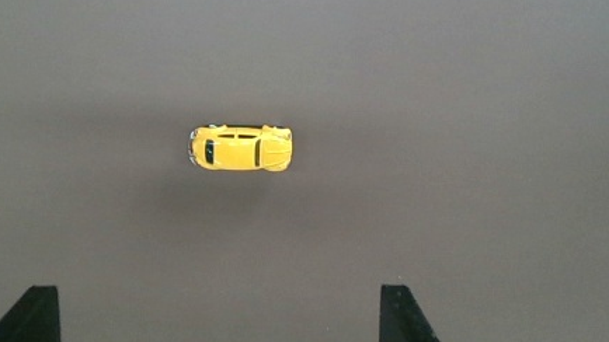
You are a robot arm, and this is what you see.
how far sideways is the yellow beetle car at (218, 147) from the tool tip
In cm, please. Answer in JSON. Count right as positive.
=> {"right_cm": -2.9}
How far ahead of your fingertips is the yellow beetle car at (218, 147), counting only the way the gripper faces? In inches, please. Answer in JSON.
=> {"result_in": 15.6}
